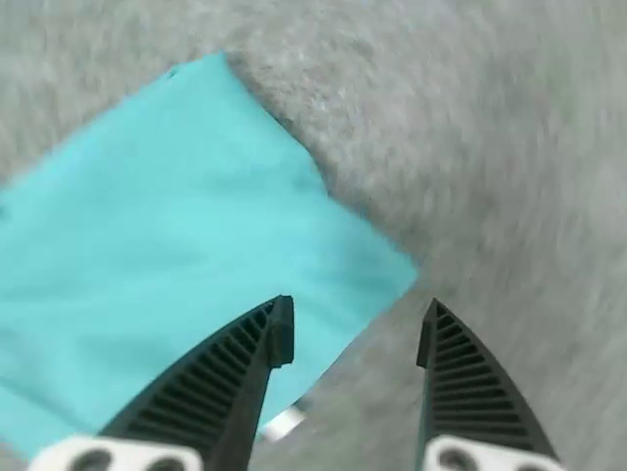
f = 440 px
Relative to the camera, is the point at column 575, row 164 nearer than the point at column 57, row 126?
No
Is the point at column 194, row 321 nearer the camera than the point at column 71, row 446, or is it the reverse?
The point at column 71, row 446
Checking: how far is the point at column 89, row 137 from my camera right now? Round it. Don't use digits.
Eight inches
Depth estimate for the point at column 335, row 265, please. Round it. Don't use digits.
Eight inches
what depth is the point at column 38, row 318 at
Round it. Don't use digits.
Eight inches
